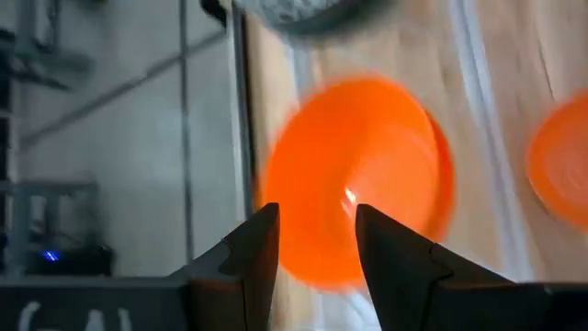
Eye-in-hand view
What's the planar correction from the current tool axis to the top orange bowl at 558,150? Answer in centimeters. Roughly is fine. Right 23 cm; down 2 cm.
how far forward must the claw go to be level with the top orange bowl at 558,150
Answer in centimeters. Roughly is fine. 16 cm.
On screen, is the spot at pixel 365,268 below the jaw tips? Yes.
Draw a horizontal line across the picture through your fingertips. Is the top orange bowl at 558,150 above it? Yes.
